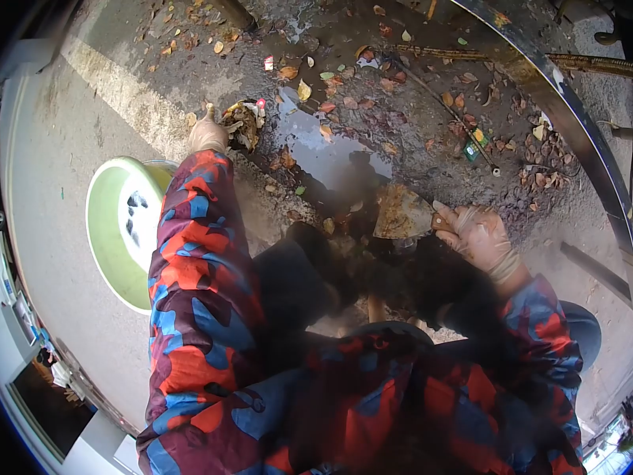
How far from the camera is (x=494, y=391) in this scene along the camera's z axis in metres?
0.14

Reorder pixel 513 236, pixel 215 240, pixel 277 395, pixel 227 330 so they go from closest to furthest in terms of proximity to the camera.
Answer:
pixel 277 395 → pixel 227 330 → pixel 215 240 → pixel 513 236

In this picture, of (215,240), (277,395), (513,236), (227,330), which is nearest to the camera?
(277,395)

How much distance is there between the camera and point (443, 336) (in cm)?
66.5

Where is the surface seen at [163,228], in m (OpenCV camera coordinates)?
(-0.189, -0.011, 0.254)

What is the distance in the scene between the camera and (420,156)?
521mm

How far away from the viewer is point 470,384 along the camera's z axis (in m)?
0.17

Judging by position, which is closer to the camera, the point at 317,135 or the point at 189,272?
the point at 189,272

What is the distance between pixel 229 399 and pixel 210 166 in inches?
12.43

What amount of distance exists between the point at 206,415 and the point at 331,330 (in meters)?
0.64

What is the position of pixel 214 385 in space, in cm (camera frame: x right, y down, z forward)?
(-8.4, 11.8, 15.5)

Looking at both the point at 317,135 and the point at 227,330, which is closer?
the point at 227,330

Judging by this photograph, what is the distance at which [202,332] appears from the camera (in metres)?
0.17

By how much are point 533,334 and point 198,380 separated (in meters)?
0.39

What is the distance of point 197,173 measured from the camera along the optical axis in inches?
12.90

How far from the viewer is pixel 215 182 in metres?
0.33

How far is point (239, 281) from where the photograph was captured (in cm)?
24.9

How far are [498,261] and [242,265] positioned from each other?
1.143 ft

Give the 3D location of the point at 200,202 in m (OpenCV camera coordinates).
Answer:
(-0.149, -0.044, 0.280)

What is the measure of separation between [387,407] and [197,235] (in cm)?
24.3

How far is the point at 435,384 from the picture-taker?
0.16 m

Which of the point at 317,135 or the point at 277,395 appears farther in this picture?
the point at 317,135

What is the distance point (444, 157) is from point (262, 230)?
50.6 centimetres
